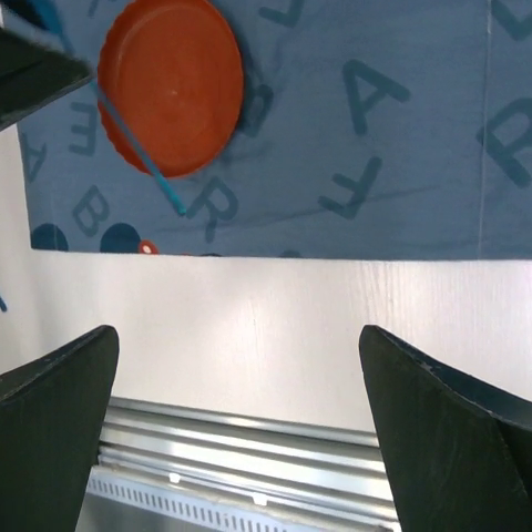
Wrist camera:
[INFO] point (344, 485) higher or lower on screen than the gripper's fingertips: lower
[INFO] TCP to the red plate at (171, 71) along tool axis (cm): 35.0
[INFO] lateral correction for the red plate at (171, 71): left
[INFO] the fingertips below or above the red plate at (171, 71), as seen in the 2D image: below
